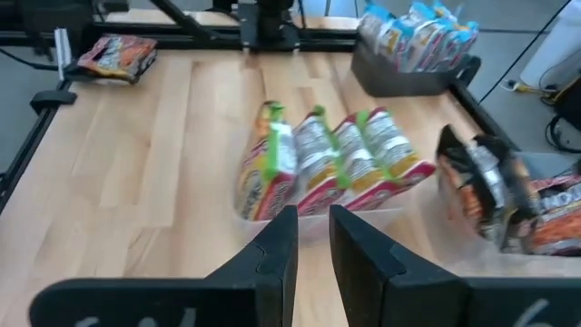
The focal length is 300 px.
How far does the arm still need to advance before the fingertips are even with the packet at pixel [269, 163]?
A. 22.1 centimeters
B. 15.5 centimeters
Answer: B. 15.5 centimeters
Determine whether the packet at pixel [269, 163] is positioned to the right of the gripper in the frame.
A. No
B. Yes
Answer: A. No
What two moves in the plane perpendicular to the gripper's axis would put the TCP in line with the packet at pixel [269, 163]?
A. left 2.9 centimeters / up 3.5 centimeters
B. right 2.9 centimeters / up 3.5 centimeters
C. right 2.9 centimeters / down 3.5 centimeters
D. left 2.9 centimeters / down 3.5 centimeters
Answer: D. left 2.9 centimeters / down 3.5 centimeters
